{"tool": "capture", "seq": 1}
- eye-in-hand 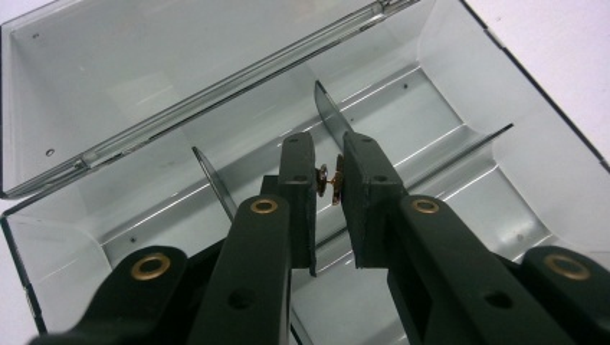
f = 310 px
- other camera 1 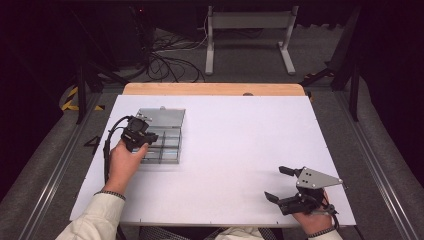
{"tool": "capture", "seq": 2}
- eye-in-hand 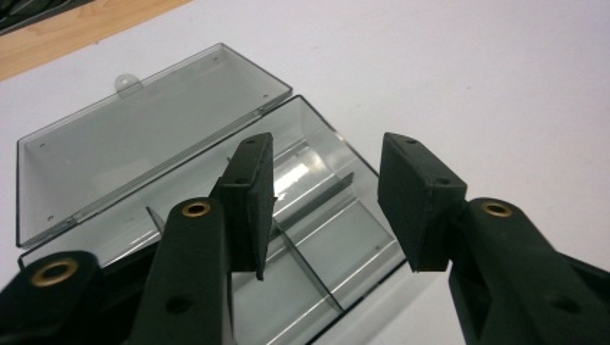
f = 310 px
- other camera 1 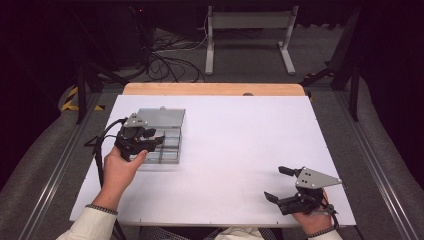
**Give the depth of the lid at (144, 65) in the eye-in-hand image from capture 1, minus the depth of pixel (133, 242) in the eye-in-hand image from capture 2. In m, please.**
-0.041 m

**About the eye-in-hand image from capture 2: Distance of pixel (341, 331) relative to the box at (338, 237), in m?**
0.056 m

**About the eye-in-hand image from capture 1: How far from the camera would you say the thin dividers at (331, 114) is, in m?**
0.141 m

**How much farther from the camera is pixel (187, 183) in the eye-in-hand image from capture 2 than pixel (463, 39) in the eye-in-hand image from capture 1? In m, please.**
0.079 m

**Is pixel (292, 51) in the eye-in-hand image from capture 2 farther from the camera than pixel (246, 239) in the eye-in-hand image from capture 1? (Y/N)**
Y

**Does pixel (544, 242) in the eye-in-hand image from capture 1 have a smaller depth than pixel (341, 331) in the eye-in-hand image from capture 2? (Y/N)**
Y

